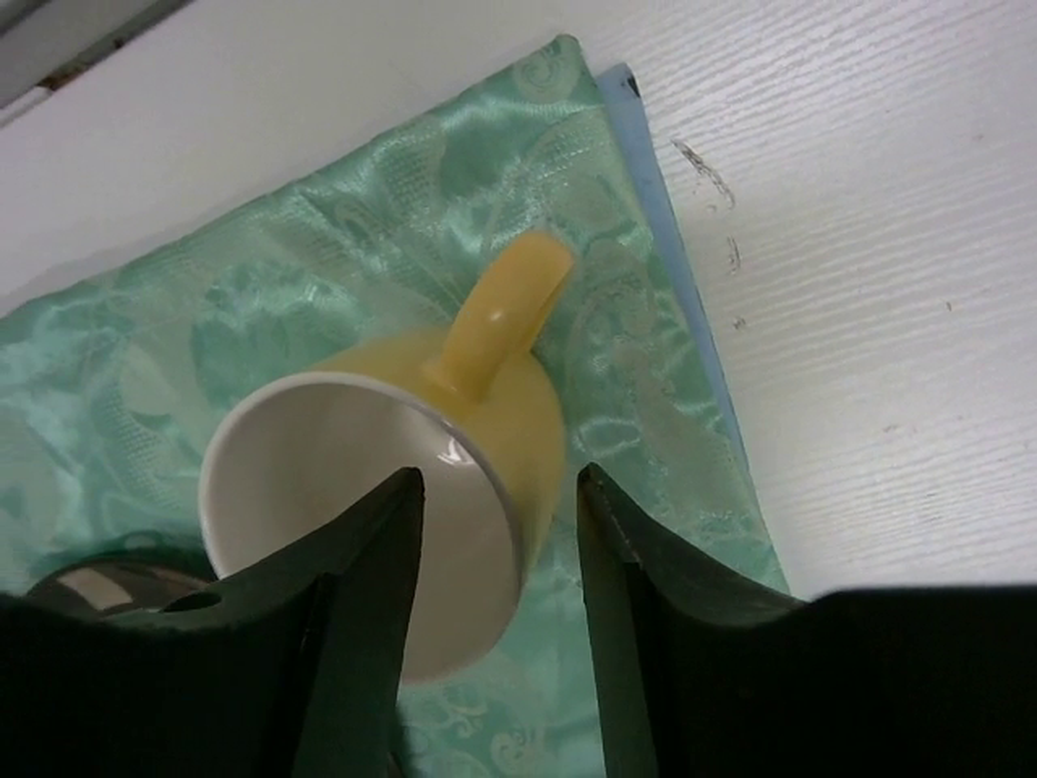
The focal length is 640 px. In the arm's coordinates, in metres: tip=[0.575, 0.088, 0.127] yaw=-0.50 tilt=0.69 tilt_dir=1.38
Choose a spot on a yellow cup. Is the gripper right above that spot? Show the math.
Yellow cup: pixel (456, 404)
Going straight down, the gripper lands at: (516, 455)
Offset right in the image ≈ -0.007 m
Offset up in the image ≈ 0.019 m
Image right, in the arm's axes = (cos(yaw), sin(yaw)) = (cos(-0.50), sin(-0.50)) = (0.878, -0.479)
Image up, in the arm's axes = (-sin(yaw), cos(yaw)) = (0.479, 0.878)
Move = offset right · image right + offset up · image up = -0.007 · (0.878, -0.479) + 0.019 · (0.479, 0.878) = (0.003, 0.020) m
New position = tip + move = (0.575, 0.088) + (0.003, 0.020) = (0.578, 0.108) m
Length of the move = √(0.003² + 0.020²) = 0.02022 m
Lined up (within 0.02 m)? 0.02022 ≥ 0.02, so no
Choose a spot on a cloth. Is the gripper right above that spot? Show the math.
Cloth: pixel (123, 365)
Going straight down, the gripper lands at: (516, 455)
Offset right in the image ≈ -0.185 m
Offset up in the image ≈ 0.007 m
Image right, in the arm's axes = (cos(yaw), sin(yaw)) = (cos(-0.50), sin(-0.50)) = (0.878, -0.479)
Image up, in the arm's axes = (-sin(yaw), cos(yaw)) = (0.479, 0.878)
Move = offset right · image right + offset up · image up = -0.185 · (0.878, -0.479) + 0.007 · (0.479, 0.878) = (-0.159, 0.095) m
New position = tip + move = (0.575, 0.088) + (-0.159, 0.095) = (0.416, 0.183) m
Length of the move = √((-0.159)² + 0.095²) = 0.185 m
Lined up (within 0.02 m)? 0.185 ≥ 0.02, so no
